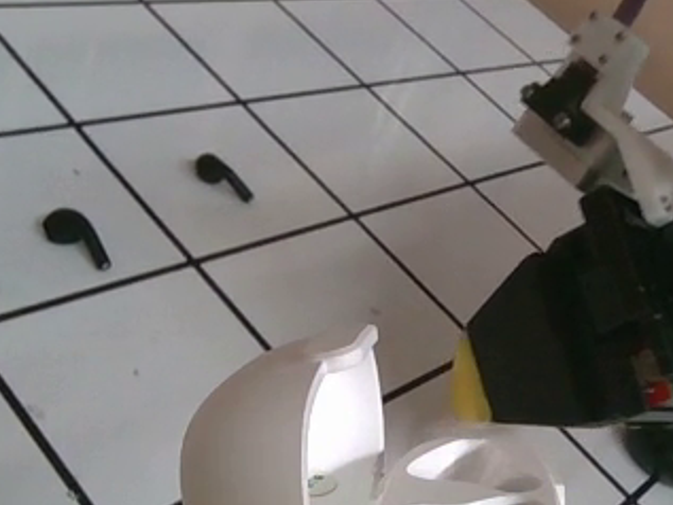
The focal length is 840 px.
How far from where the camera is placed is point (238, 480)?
0.087 metres

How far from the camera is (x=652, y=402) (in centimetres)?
22.9

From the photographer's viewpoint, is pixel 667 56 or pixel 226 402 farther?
pixel 667 56

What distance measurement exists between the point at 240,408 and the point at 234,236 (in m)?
0.317

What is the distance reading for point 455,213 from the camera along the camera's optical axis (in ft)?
1.591

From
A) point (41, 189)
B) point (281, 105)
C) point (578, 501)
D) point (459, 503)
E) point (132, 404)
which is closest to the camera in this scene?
point (459, 503)

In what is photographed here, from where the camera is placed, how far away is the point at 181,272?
377mm

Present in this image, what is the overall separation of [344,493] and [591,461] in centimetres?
30.2

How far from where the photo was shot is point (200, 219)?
40.6 cm

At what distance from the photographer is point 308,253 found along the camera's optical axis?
1.358 ft

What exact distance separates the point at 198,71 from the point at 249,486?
438 millimetres

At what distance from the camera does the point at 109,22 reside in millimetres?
507

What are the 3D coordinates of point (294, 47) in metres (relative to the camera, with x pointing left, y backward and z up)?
(0.025, -0.561, 0.130)

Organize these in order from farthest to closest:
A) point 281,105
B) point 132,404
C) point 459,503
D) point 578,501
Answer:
point 281,105
point 578,501
point 132,404
point 459,503

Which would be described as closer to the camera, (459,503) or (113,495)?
(459,503)

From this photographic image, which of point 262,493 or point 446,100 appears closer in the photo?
point 262,493

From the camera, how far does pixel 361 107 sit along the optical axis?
536 mm

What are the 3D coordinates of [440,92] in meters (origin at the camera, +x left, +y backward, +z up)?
(-0.073, -0.590, 0.110)

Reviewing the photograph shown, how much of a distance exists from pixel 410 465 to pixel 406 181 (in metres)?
0.408

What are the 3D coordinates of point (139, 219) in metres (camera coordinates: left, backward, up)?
(0.087, -0.392, 0.014)

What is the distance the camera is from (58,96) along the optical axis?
1.444ft

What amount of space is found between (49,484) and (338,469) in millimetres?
210

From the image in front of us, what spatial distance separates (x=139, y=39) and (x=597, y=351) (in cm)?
35.1
